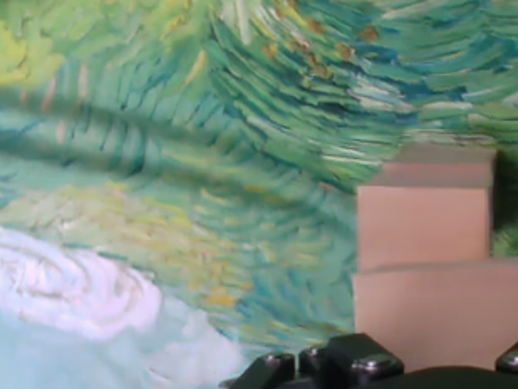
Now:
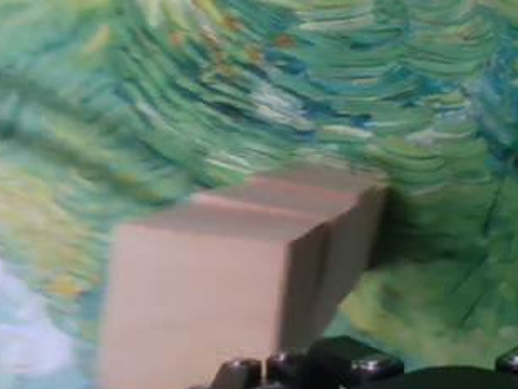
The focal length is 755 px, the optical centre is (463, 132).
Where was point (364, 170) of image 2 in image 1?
[470, 139]
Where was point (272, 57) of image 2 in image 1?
[362, 51]
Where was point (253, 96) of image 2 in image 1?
[353, 90]
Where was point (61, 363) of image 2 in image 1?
[230, 367]
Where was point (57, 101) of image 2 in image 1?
[175, 130]
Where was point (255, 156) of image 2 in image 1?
[367, 146]
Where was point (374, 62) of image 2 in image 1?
[459, 37]
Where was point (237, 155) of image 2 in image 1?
[350, 148]
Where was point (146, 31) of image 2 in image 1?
[241, 49]
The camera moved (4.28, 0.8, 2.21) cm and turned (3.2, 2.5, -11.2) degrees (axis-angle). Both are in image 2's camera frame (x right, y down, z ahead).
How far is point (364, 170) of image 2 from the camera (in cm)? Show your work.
Match in image 1: (470, 139)
Lens distortion: small
Corrected for the turn = (470, 139) rotated by (-3.2, -2.5, 11.2) degrees = (432, 179)
Parallax in x = 432 − 364 = 68 px
Pixels from centre = 432 − 463 = -31 px
Depth = (focal length × move right − pixels from centre × move ahead) ÷ parallax = (755 × 4.28 − (-31) × 2.21) ÷ 68 = (3231.4 − (-68.51)) ÷ 68 = 3299.91 ÷ 68 = 48.5 cm
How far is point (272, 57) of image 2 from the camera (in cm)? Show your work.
Match in image 1: (362, 51)
Lens distortion: small
Corrected for the turn = (362, 51) rotated by (-3.2, -2.5, 11.2) degrees = (343, 72)
Parallax in x = 343 − 272 = 71 px
Pixels from centre = 343 − 463 = -120 px
Depth = (focal length × move right − pixels from centre × move ahead) ÷ parallax = (755 × 4.28 − (-120) × 2.21) ÷ 71 = (3231.4 − (-265.2)) ÷ 71 = 3496.6 ÷ 71 = 49.2 cm
